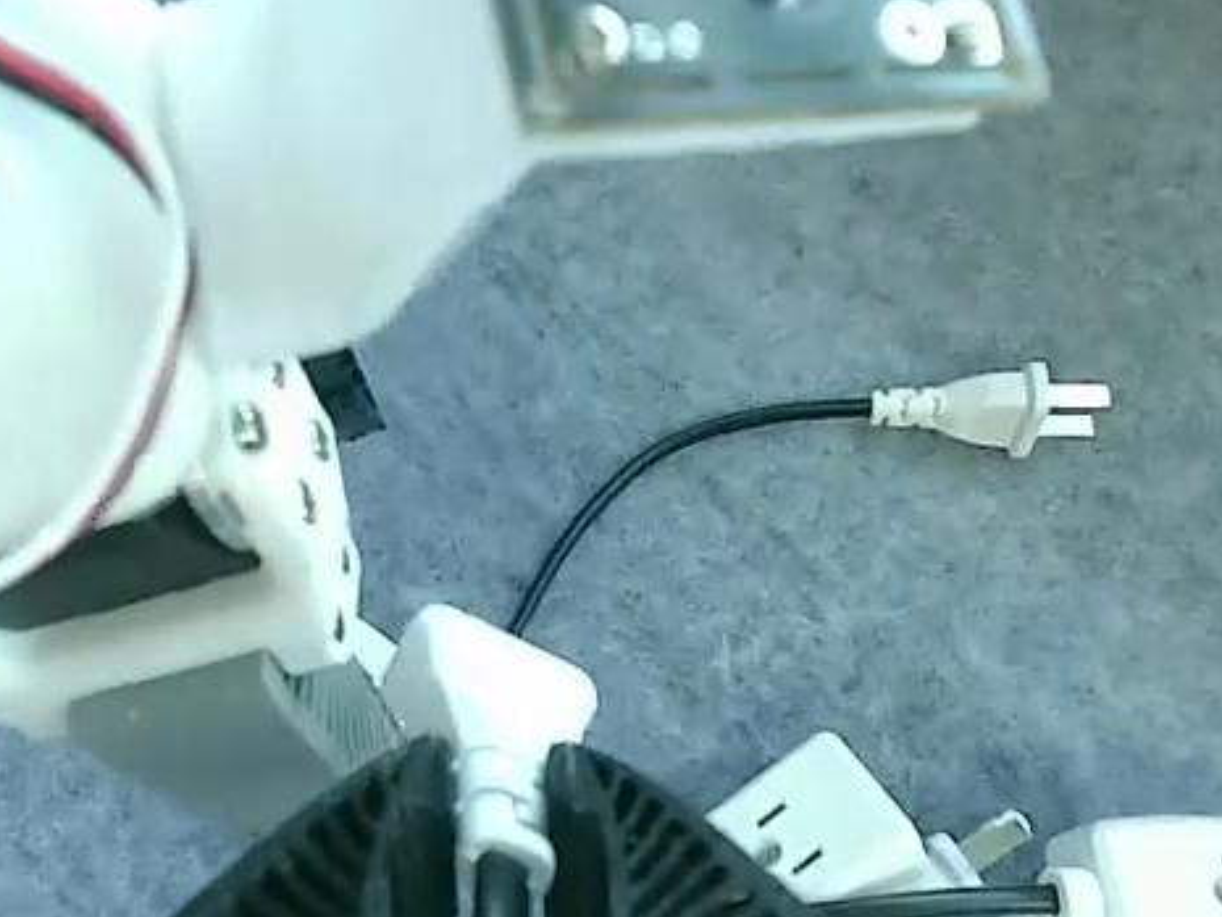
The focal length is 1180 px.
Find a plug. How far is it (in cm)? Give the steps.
Location: (994, 408)
Edges: (985, 373), (999, 446)
Apparent size = √((999 − 985)² + (446 − 373)²) = 74 px
Physical size ≈ 1.8 cm
Distance = focal length × physical size / apparent size = 1180 × 1.8 / 74 = 28.7 cm
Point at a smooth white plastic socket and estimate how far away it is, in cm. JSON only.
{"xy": [469, 684], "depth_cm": 12.9}
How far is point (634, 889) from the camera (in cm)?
10.3
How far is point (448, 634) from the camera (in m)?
0.132
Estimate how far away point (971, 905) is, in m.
0.214
